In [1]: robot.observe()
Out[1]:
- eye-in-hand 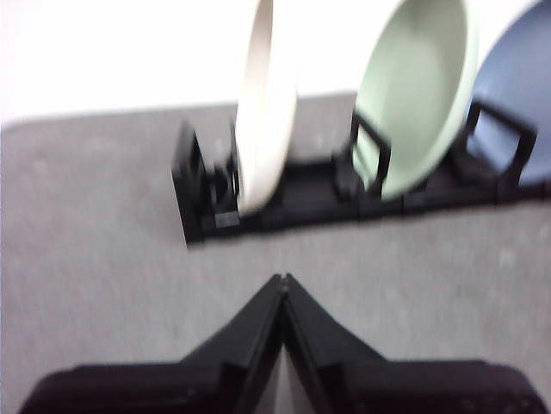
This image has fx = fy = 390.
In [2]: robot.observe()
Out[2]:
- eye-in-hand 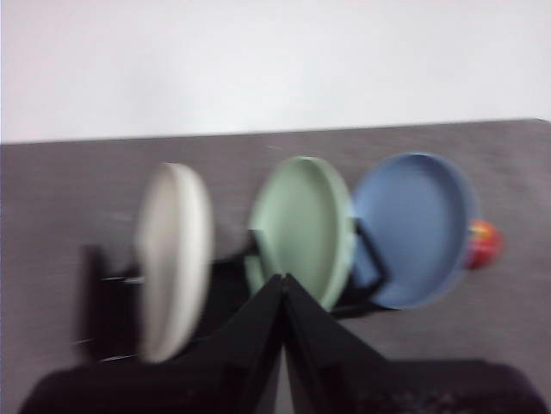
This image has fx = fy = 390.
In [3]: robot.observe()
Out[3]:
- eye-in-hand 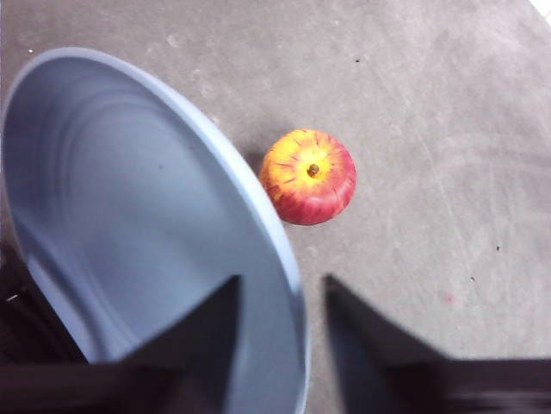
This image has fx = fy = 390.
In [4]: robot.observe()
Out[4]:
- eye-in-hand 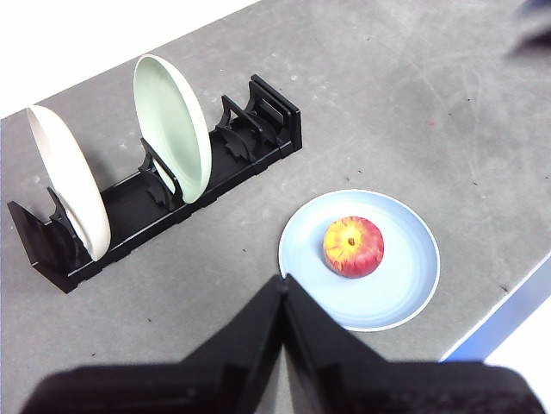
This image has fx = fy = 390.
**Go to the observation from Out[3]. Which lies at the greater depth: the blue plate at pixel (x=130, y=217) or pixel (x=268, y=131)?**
Pixel (x=268, y=131).

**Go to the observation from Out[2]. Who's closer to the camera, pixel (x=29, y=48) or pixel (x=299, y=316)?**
Going with pixel (x=299, y=316).

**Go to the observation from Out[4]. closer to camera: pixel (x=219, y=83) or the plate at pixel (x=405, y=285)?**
The plate at pixel (x=405, y=285), I think.

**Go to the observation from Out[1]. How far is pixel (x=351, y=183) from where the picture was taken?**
16.4 inches.

